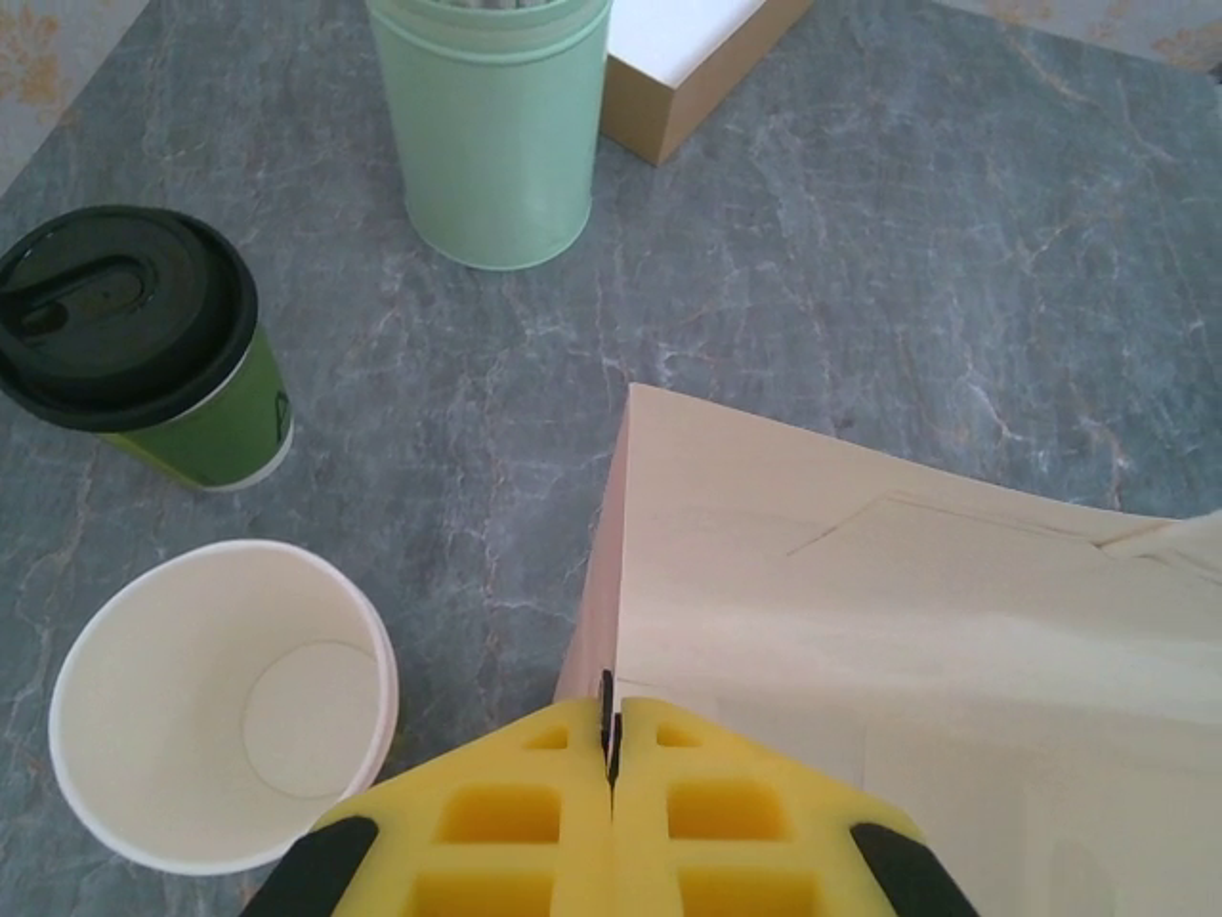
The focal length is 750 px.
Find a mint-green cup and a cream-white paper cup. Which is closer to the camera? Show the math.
Mint-green cup: at (493, 125), depth: about 32.1 cm
Cream-white paper cup: at (220, 698), depth: about 27.4 cm
Compare the depths: 27.4 < 32.1
Closer to the camera: cream-white paper cup
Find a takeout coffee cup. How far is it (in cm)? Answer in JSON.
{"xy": [134, 344], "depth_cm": 24.8}
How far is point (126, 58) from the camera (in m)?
0.449
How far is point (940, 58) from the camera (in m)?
0.517
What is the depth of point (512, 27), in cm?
27.9
